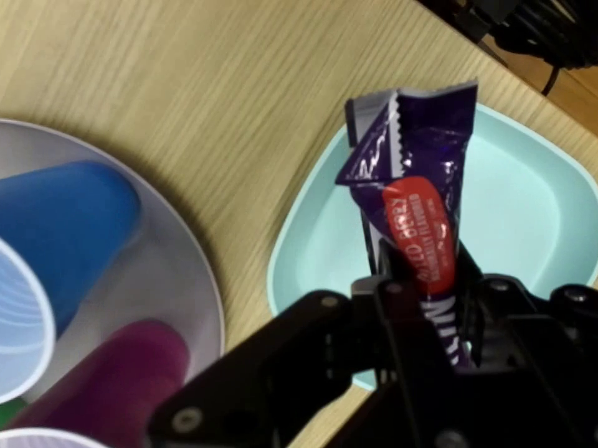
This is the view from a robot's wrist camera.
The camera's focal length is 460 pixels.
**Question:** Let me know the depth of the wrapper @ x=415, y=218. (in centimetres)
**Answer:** 13.3

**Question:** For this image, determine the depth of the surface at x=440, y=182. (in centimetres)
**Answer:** 13.3

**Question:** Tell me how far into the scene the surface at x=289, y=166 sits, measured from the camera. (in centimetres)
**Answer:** 29.0

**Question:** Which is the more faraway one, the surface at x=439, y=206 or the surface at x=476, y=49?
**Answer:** surface at x=476, y=49

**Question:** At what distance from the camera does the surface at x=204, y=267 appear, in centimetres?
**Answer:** 30.4

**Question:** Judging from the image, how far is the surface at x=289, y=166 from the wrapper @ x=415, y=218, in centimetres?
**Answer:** 16.6

